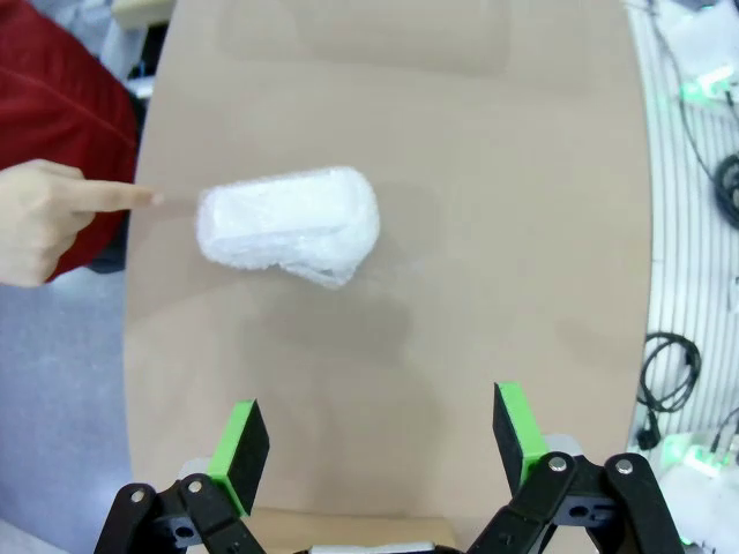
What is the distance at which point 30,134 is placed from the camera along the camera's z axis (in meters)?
0.344

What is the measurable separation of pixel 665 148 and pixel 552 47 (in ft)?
1.049

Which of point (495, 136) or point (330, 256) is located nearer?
point (330, 256)

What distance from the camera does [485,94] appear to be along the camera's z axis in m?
0.415

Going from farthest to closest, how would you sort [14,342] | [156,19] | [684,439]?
[14,342], [156,19], [684,439]

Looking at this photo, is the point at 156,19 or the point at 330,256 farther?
the point at 156,19

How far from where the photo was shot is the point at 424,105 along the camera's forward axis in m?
0.414

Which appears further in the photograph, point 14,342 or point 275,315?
point 14,342

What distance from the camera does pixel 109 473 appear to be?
1300 mm

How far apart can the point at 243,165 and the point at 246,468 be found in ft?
1.166

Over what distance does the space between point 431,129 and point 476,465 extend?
0.363 meters

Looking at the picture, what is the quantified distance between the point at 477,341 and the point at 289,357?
192 mm

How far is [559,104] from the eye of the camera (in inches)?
16.44

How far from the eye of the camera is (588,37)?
41.7 centimetres

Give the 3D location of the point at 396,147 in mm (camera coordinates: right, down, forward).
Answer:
(25, -140, 414)

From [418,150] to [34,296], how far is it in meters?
1.689

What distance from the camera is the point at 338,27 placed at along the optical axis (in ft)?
1.346

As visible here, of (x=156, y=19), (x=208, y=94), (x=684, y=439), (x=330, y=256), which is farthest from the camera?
(x=156, y=19)

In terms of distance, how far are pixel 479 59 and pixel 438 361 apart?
33.6 cm

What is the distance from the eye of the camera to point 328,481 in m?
0.417

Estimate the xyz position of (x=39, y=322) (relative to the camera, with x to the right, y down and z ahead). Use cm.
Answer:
(-133.8, 15.5, 130.5)

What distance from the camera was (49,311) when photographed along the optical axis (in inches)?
51.49

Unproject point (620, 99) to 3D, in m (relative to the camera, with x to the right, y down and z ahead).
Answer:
(0.307, -0.227, 0.419)
